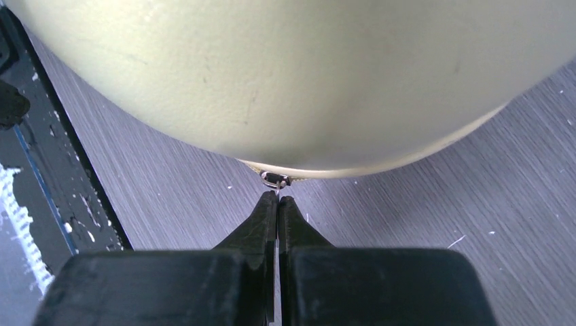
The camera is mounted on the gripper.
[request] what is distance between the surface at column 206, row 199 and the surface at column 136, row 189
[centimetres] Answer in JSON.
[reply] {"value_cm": 8.2}
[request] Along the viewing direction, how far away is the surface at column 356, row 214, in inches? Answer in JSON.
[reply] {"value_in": 9.4}
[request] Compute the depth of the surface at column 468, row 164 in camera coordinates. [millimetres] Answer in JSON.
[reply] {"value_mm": 216}
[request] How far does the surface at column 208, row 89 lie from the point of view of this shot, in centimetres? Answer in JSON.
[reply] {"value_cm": 7.8}
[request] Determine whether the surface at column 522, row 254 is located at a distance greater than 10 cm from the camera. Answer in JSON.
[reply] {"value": true}
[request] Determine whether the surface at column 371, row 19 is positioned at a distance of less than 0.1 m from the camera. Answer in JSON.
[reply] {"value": true}
